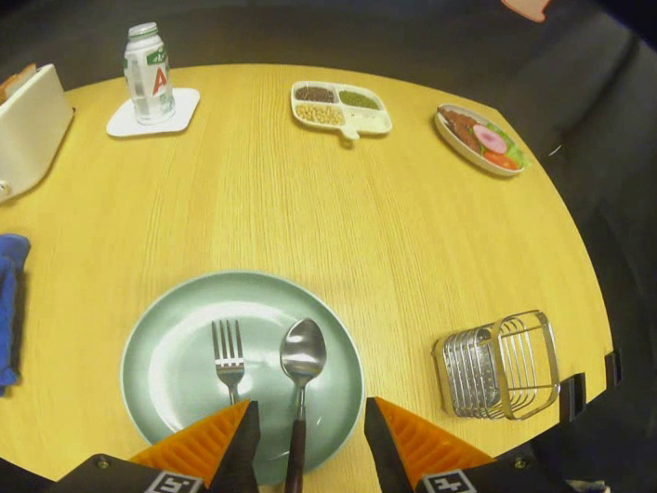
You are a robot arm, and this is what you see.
How far away does the surface at (480, 435) sit from the point where this was shot? Give it in cm.
Answer: 22.4 cm, roughly.
Looking at this photo, what's the depth of the surface at (165, 279)? Give it in cm.
Answer: Around 23.4 cm.
I want to know how far the surface at (339, 179) is from the camera. Give it in cm.
Answer: Roughly 34.7 cm from the viewpoint.
